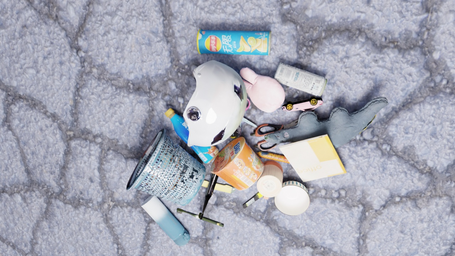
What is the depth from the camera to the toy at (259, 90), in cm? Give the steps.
Opposite edges: (240, 75), (285, 94)
Physical size across the view ≈ 14.6 cm
Size in pixels = √((285 - 240)² + (94 - 75)²) = 49 px
Focal length ≈ 330 px
Depth = focal length · physical size / size in pixels = 330 · 14.6 / 49 = 98.3 cm
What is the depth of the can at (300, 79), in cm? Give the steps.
Opposite edges: (276, 71), (324, 88)
Physical size across the view ≈ 15.1 cm
Size in pixels = √((324 - 276)² + (88 - 71)²) = 51 px
Depth = focal length · physical size / size in pixels = 330 · 15.1 / 51 = 97.7 cm
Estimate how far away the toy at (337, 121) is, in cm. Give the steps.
Opposite edges: (264, 136), (376, 114)
Physical size across the view ≈ 33.8 cm
Size in pixels = √((376 - 264)² + (136 - 114)²) = 114 px
Depth = focal length · physical size / size in pixels = 330 · 33.8 / 114 = 97.8 cm
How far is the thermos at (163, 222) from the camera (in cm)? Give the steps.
Opposite edges: (146, 198), (187, 243)
Physical size across the view ≈ 22.3 cm
Size in pixels = √((187 - 146)² + (243 - 198)²) = 61 px
Depth = focal length · physical size / size in pixels = 330 · 22.3 / 61 = 120.6 cm
